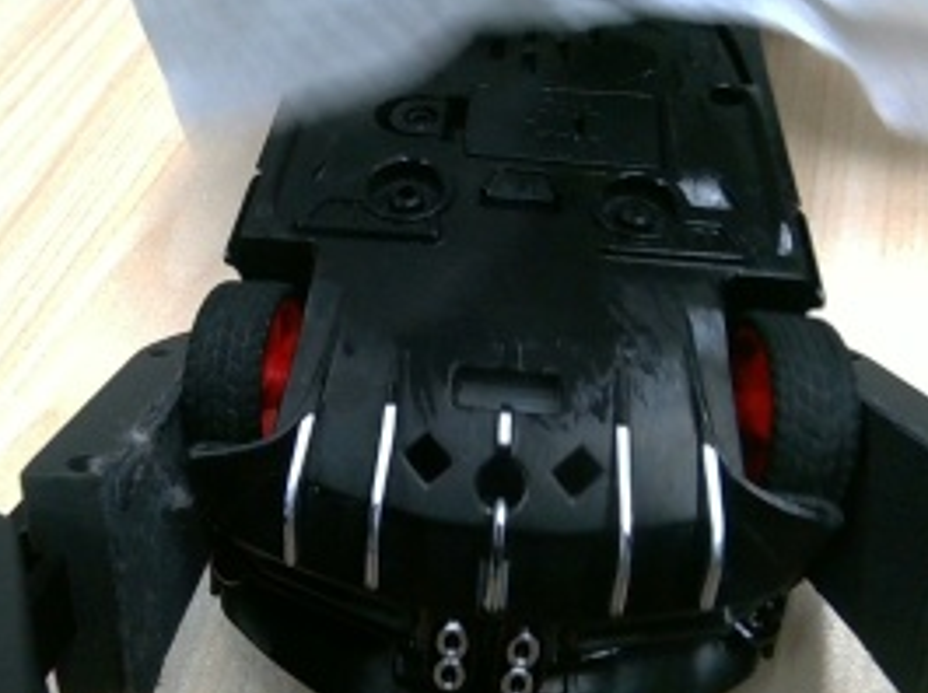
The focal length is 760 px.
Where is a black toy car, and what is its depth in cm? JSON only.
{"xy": [520, 390], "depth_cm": 7.0}
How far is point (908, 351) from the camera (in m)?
0.116
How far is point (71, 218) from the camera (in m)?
0.148
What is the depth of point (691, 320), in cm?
7.4
